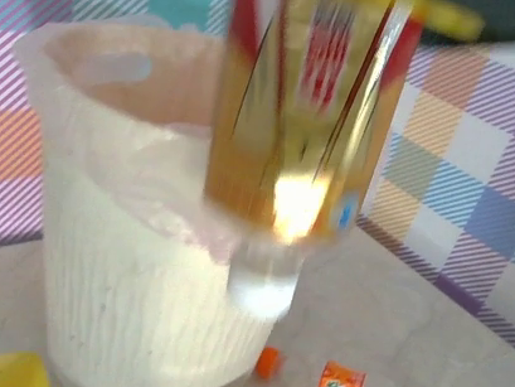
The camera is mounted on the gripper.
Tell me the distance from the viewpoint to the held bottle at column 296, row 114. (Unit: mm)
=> The held bottle at column 296, row 114 sits about 165 mm away.
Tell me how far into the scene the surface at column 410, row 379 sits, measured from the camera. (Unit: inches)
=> 22.9 in or so.
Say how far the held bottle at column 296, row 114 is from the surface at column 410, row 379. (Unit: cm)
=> Straight line: 51.6 cm.
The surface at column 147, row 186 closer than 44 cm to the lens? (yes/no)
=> yes
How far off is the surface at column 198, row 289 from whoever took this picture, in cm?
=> Depth: 36.1 cm.
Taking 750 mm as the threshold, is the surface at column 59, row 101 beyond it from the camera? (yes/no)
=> no
